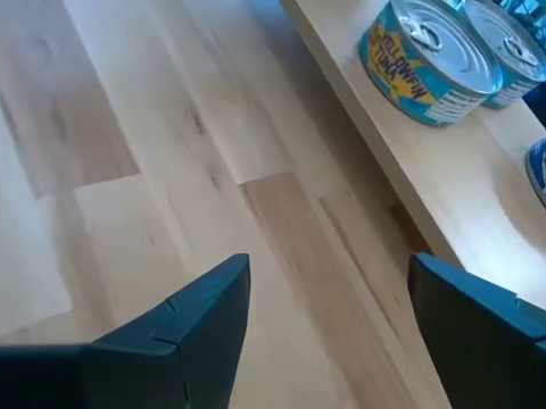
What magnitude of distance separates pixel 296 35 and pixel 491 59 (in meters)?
0.143

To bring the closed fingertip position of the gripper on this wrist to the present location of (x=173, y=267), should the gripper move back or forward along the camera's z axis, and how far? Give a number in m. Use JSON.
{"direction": "forward", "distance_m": 0.059}

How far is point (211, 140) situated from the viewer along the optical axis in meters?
0.208

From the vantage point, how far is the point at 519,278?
0.629ft

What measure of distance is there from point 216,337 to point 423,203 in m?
0.149

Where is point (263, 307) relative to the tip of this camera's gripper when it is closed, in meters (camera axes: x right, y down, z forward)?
(-0.023, 0.030, 0.067)

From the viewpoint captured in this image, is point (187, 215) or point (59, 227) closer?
point (59, 227)

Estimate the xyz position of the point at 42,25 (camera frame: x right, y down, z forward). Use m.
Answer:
(-0.119, -0.093, 0.199)

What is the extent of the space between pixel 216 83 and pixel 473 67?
6.23 inches

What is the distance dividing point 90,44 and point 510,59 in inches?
10.78

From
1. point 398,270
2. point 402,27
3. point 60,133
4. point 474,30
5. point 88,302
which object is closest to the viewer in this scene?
point 88,302

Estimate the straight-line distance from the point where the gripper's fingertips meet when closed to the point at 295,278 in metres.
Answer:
0.083

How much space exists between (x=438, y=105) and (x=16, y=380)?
8.51 inches

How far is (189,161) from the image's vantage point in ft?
0.642

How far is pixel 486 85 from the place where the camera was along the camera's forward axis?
8.18 inches

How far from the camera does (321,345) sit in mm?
177

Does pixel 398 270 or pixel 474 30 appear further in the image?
pixel 474 30

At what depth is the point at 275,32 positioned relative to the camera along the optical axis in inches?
10.97

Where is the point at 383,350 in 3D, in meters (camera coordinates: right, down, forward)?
(0.058, 0.077, 0.189)

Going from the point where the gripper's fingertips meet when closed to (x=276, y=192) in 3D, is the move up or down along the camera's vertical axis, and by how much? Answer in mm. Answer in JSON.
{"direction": "up", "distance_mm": 25}

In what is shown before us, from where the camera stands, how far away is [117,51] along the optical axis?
0.210 m

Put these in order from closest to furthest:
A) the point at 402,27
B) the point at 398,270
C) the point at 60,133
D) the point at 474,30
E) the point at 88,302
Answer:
the point at 88,302
the point at 60,133
the point at 402,27
the point at 398,270
the point at 474,30

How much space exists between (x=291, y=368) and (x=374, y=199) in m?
0.121

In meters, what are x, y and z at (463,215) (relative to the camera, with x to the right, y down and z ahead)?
(0.105, 0.006, 0.197)

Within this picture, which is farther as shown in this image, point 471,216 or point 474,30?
point 474,30

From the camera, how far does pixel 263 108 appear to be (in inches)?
9.29

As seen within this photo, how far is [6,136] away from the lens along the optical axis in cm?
16.5
